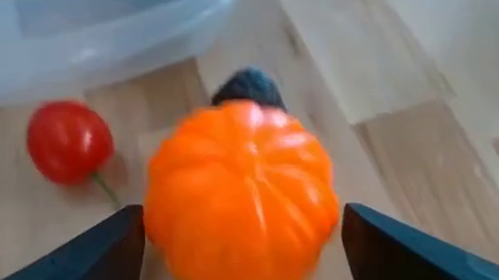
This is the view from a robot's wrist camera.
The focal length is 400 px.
Shove the small red tomato seen at column 71, row 140 toward the orange pumpkin: does it go right or left in this picture?
Answer: right
Of the small red tomato seen at column 71, row 140 or the orange pumpkin, which one would someone be wrong to call the one on the left in this photo?
Answer: the orange pumpkin
